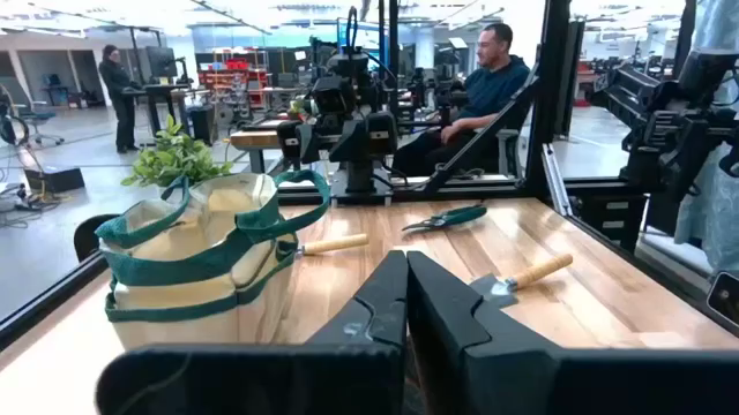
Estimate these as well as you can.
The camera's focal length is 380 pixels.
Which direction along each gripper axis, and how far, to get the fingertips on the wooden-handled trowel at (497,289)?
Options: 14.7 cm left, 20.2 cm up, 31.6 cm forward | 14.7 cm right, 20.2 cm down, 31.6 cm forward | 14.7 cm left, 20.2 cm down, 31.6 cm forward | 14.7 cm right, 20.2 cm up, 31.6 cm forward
14.7 cm right, 20.2 cm down, 31.6 cm forward
